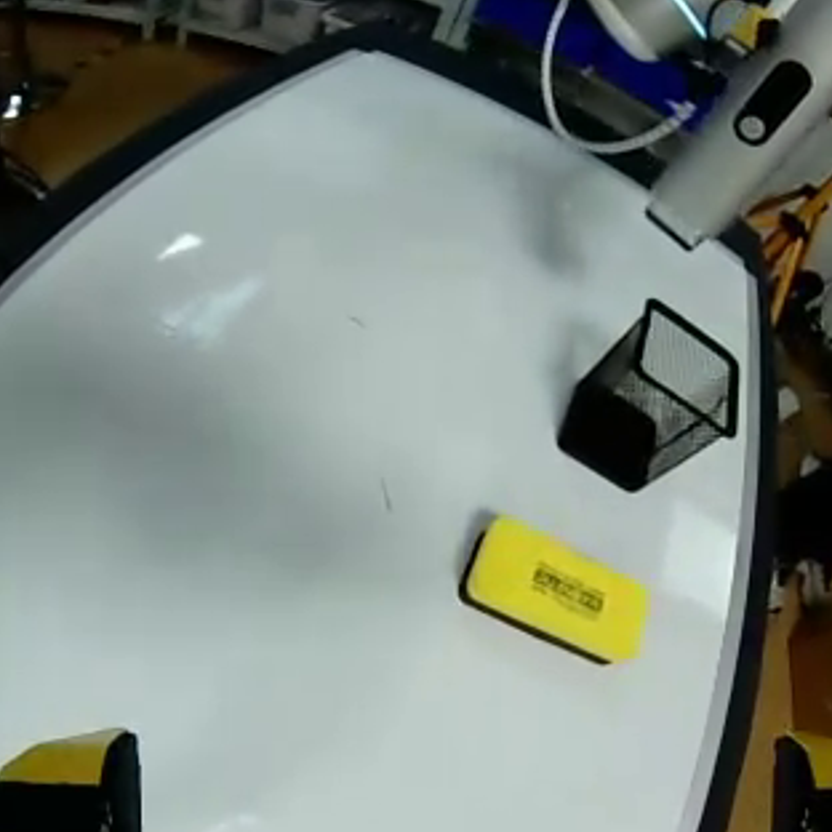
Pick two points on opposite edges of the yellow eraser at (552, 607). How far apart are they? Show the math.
Physical size ~ 5.0 cm
Opposite edges: (540, 636), (576, 556)
Size in the image = sqrt((576 - 540)**2 + (636 - 556)**2) = 88 px
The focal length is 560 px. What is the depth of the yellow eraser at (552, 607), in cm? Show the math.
Depth = focal length * physical size / size in the image = 560 * 5.0 / 88 = 31.8 cm
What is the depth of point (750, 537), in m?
0.418
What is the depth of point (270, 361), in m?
0.327
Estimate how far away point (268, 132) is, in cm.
41.4
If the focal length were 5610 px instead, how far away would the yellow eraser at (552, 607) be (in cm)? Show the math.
Depth = focal length * physical size / size in the image = 5610 * 5.0 / 88 = 318.8 cm
